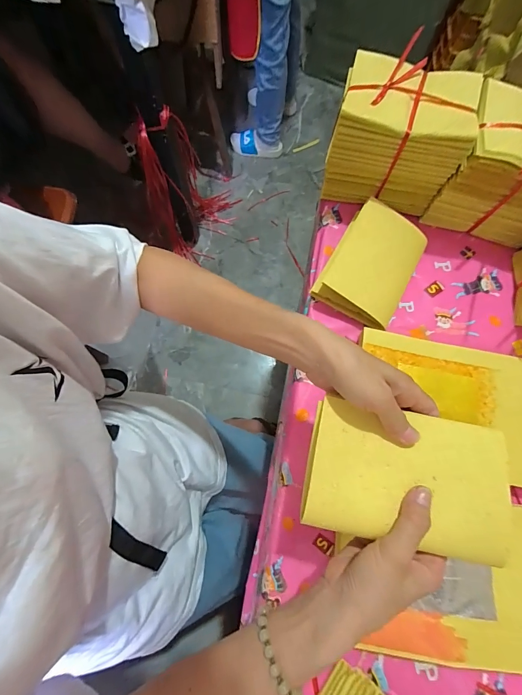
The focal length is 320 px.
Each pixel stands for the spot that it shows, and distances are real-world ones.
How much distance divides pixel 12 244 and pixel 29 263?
1.6 cm

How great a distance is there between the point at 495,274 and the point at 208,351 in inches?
37.06

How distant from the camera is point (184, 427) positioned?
1.728ft

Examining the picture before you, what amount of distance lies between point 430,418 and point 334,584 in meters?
0.161

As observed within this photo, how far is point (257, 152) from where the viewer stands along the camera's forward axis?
1.404 m

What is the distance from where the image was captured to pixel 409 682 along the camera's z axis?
34.0cm

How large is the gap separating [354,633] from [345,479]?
10.5 centimetres

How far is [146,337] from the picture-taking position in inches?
27.59

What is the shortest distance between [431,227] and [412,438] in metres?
0.378

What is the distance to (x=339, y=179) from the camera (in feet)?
1.530

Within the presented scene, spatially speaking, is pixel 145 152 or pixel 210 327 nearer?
pixel 210 327

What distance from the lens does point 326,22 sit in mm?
1385

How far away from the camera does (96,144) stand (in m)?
0.995

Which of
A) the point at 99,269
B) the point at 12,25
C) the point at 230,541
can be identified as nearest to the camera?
the point at 99,269

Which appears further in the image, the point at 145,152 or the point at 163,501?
the point at 145,152

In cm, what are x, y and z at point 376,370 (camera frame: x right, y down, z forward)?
(9.3, 1.8, 25.9)

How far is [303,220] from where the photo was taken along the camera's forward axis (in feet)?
4.399

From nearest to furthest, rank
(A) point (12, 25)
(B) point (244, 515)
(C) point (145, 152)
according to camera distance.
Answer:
(B) point (244, 515)
(C) point (145, 152)
(A) point (12, 25)

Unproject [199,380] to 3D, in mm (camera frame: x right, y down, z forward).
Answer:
(-228, 124, 1203)

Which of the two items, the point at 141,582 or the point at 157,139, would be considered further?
the point at 157,139

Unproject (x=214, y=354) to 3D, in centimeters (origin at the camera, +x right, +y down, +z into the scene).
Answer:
(-18.0, 2.9, 123.5)

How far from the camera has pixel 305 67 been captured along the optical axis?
5.113 feet

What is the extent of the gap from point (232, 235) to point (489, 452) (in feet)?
4.083
